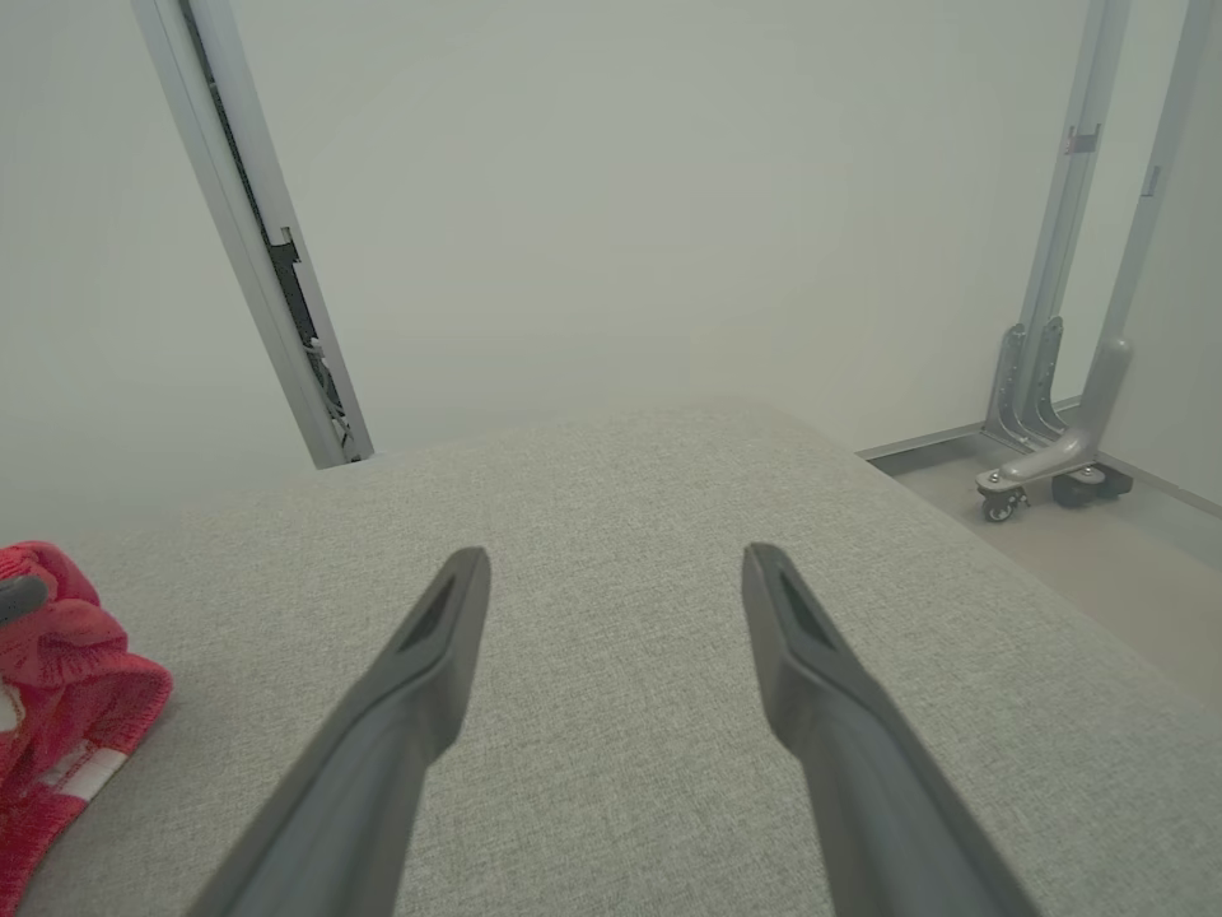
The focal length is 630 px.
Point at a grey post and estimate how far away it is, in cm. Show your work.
Position in the image: (251, 256)
Edges: (220, 239), (294, 212)
Size in pixels = sqrt((294 - 220)**2 + (239 - 212)**2) = 79 px
Actual size ~ 7.6 cm
Depth = focal length * actual size / size in pixels = 630 * 7.6 / 79 = 60.6 cm
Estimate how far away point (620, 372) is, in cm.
79.3
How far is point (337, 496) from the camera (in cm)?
41.0
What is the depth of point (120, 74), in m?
0.522
